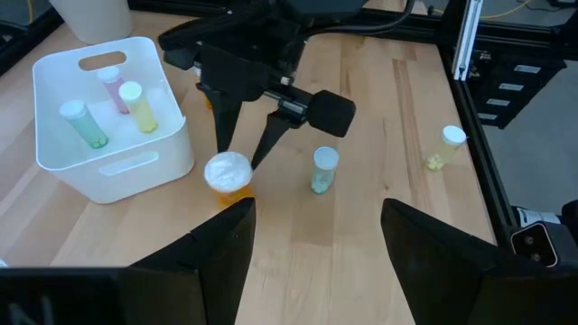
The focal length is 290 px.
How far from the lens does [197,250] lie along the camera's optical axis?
68 mm

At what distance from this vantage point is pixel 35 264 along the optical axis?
11.44 inches

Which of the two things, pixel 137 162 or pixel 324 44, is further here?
pixel 324 44

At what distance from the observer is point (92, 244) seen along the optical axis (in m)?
0.306

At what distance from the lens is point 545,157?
147.1cm

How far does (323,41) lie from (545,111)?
1805 mm

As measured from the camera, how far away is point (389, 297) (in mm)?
291

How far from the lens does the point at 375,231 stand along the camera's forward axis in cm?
33.2

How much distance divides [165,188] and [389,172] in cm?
28.2

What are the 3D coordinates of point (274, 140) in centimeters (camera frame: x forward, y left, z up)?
(28.6, 1.7, 2.4)

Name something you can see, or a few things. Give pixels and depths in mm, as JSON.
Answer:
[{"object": "orange bottle", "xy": [226, 177], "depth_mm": 285}]

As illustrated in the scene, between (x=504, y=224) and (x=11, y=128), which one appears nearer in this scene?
(x=504, y=224)

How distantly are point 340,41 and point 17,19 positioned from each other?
0.560 meters

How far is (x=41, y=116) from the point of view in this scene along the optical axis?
0.307 meters

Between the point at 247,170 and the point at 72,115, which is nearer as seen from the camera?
the point at 247,170

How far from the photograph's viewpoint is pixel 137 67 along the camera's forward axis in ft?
1.335

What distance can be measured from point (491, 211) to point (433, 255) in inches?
14.07

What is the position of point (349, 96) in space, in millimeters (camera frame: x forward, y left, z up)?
(469, -94, 111)
